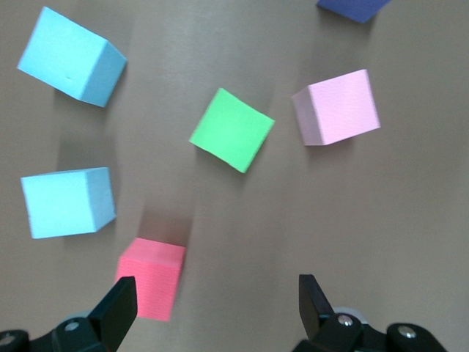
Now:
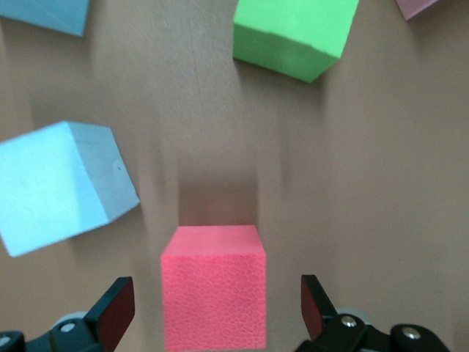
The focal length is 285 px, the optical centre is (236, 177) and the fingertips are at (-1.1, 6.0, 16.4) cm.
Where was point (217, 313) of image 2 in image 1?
[145, 296]
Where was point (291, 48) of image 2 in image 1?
[219, 159]
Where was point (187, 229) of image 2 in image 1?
[141, 241]
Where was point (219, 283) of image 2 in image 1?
[150, 279]
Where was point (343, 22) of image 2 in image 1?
[248, 155]
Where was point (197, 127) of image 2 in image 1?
[162, 178]
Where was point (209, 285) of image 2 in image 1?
[144, 279]
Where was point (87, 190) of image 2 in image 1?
[87, 211]
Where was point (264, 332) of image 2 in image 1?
[169, 312]
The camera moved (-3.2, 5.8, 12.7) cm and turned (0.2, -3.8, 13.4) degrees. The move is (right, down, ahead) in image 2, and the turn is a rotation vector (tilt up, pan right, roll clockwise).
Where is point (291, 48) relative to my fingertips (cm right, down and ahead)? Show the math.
Same point in image 1: (219, 159)
Lens distortion: small
With the camera's turn undone = (219, 159) rotated by (-0.2, 3.8, -13.4) degrees = (234, 162)
Parallax in y = 162 − 48 = 114 px
Pixels from centre = 162 − 177 = -15 px
Depth = (focal length × move down − pixels from centre × move ahead) / parallax = (285 × 5.8 − (-15) × 12.7) / 114 = (1653 − (-190.5)) / 114 = 1843.5 / 114 = 16.2 cm
Right of the camera = (x − centre x) × depth / focal length = (291 − 236) × 16.2 / 285 = 3.1 cm
Down from the camera = (y − centre y) × depth / focal length = (48 − 177) × 16.2 / 285 = -7.3 cm
Offset = (right, down, depth) − fingertips = (3.1, -7.3, 16.2) − (-1.1, 6.0, 16.4) = (4.2, -13.3, -0.2) cm
Would the fingertips close on that exact spot? no
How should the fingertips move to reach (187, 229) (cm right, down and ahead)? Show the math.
Same point in image 1: (141, 241)
Lens distortion: small
With the camera's turn undone = (141, 241) rotated by (-0.2, 3.8, -13.4) degrees = (178, 259)
Parallax in y = 259 − 229 = 30 px
Pixels from centre = 259 − 177 = 82 px
Depth = (focal length × move down − pixels from centre × move ahead) / parallax = (285 × 5.8 − 82 × 12.7) / 30 = (1653 − 1041.4) / 30 = 611.6 / 30 = 20.4 cm
Right of the camera = (x − centre x) × depth / focal length = (187 − 236) × 20.4 / 285 = -3.5 cm
Down from the camera = (y − centre y) × depth / focal length = (229 − 177) × 20.4 / 285 = 3.7 cm
Offset = (right, down, depth) − fingertips = (-3.5, 3.7, 20.4) − (-1.1, 6.0, 16.4) = (-2.4, -2.3, 4.0) cm
Would the fingertips close on that exact spot? no
